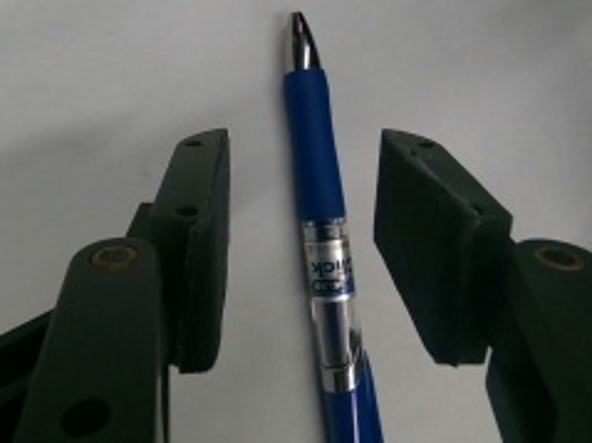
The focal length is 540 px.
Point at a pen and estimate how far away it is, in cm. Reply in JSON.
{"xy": [350, 399], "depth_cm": 13.6}
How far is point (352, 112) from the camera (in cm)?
15.6
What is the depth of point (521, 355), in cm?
6.8
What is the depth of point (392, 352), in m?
0.154
